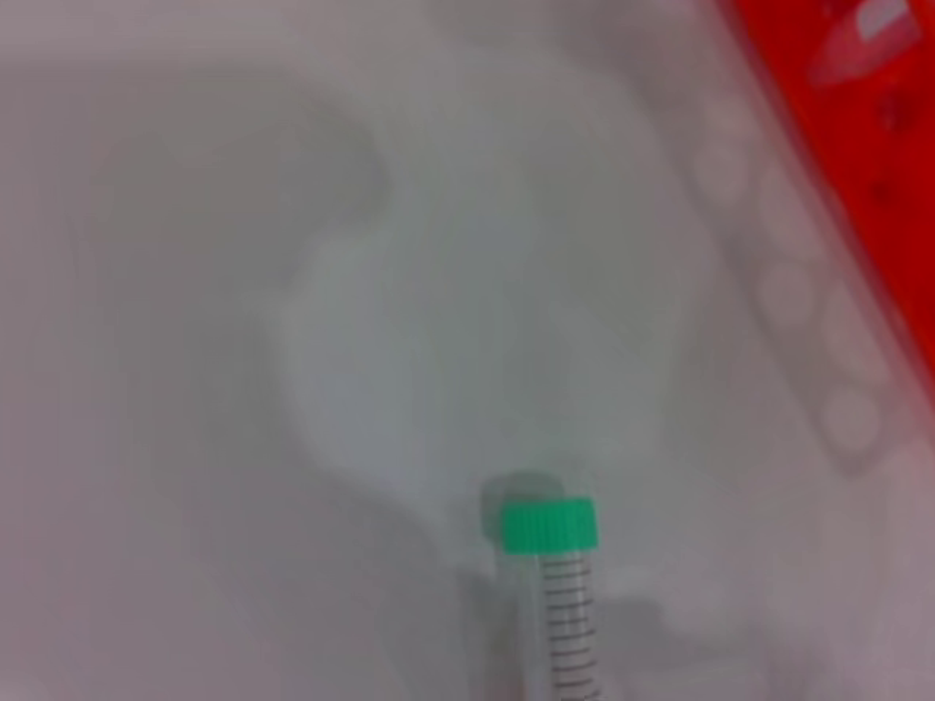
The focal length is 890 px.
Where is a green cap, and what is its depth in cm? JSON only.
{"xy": [557, 526], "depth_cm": 17.8}
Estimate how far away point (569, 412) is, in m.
0.201
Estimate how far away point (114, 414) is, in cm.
17.2
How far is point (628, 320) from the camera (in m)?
0.210
